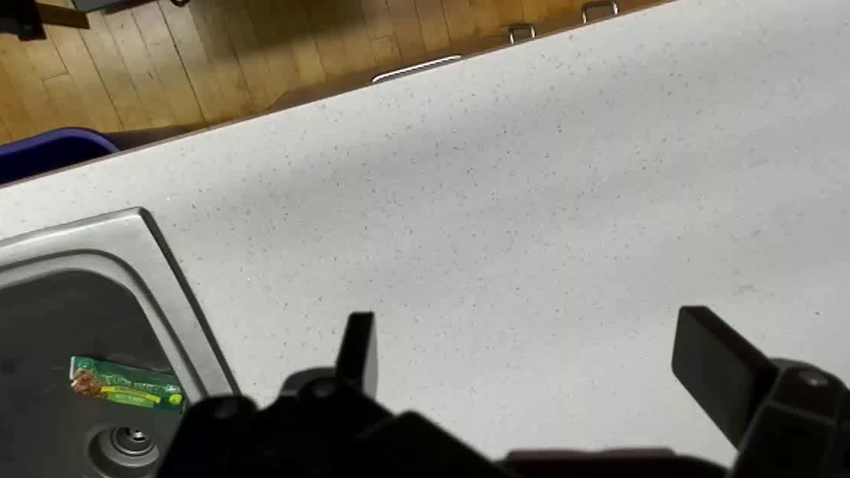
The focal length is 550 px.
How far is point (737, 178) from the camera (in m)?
0.526
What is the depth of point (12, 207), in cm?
45.5
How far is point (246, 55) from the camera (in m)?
1.241
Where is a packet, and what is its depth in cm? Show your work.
Pixel: (129, 384)
Edges: (123, 404), (131, 366)
Size in the image = sqrt((131 - 123)^2 + (404 - 366)^2) = 39 px
Real size: about 4.5 cm
Depth = focal length * real size / size in the image = 550 * 4.5 / 39 = 63.5 cm
